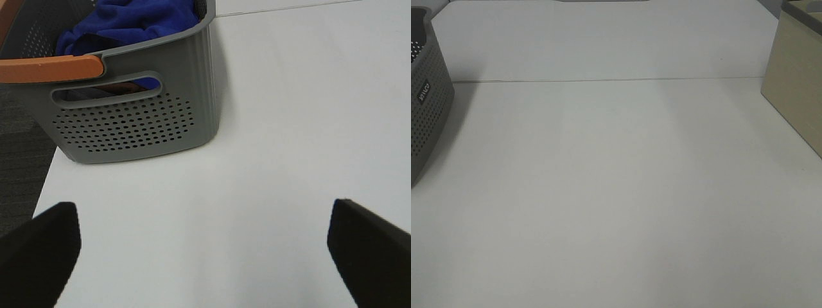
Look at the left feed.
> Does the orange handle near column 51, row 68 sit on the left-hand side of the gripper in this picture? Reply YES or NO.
YES
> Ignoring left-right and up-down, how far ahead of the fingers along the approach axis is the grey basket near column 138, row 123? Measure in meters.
0.274
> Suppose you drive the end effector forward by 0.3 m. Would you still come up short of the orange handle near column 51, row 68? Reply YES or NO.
NO
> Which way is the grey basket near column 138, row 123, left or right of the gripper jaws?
left
